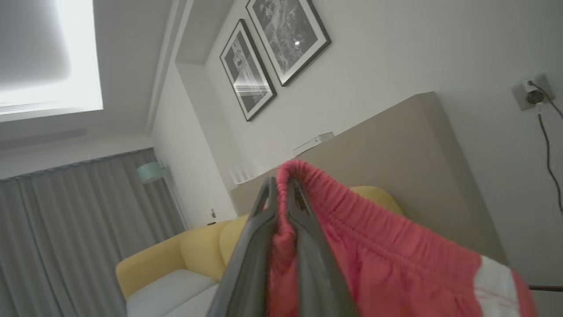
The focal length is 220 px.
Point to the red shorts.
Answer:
[378,246]

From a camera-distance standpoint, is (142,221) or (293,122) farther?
(142,221)

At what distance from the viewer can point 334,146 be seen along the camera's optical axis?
0.952m

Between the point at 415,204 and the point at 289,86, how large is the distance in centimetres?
100.6

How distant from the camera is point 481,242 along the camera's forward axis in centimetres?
67.7

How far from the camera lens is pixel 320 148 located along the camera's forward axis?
1006mm

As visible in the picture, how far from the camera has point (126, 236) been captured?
2923mm

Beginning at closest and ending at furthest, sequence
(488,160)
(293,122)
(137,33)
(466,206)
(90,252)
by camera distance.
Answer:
(466,206) < (488,160) < (293,122) < (137,33) < (90,252)

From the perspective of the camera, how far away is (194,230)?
219.6 centimetres

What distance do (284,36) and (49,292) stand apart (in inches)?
144.51

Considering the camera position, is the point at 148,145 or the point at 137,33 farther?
the point at 148,145

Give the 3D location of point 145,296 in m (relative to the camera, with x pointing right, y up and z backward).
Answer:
(-1.104, -1.054, -1.696)

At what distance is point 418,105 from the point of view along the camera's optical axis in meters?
0.683

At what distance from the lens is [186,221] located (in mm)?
3125

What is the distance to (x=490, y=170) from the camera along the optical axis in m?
0.772

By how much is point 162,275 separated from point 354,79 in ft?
8.531

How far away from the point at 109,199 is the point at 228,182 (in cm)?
224.9

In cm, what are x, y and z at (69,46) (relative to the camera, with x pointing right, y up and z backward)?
(-170.1, 97.8, -162.1)
